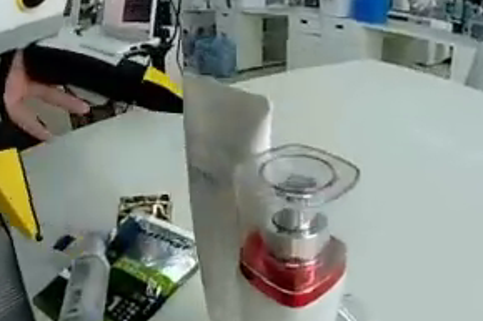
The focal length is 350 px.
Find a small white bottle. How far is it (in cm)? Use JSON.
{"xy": [293, 261], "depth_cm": 13.1}
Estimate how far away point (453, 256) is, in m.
0.319
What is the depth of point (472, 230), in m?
0.352
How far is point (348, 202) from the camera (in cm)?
39.8
